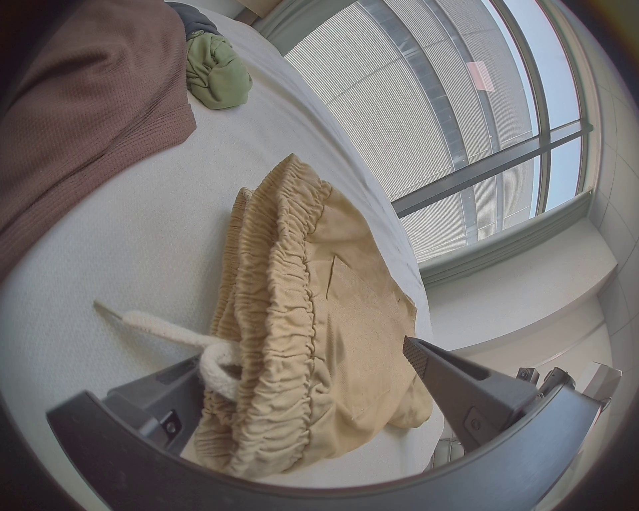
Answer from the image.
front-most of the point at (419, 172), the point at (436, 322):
The point at (419, 172)
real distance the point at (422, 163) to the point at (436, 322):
1574 mm
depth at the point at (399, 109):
840 mm
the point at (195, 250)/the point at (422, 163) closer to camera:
The point at (195, 250)
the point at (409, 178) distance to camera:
1204 mm
